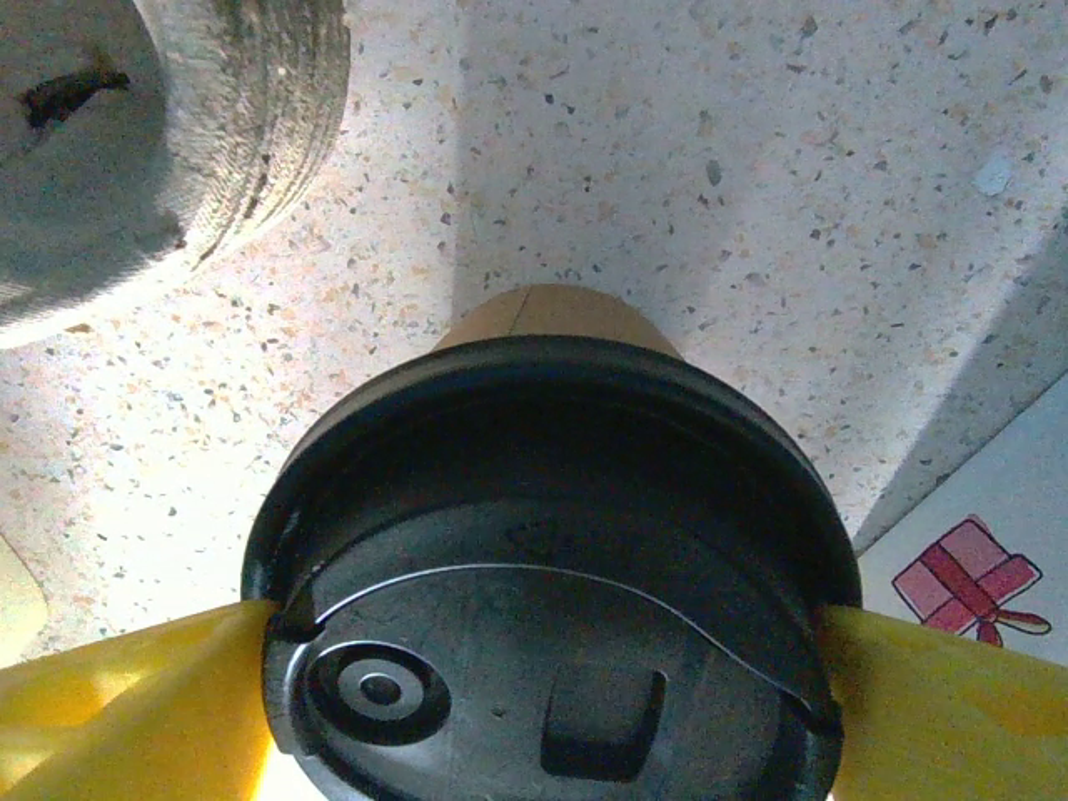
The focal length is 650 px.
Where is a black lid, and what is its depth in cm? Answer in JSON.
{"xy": [551, 559], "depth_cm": 6.9}
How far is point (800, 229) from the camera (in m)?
0.15
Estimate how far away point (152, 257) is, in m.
0.08
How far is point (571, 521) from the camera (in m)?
0.07
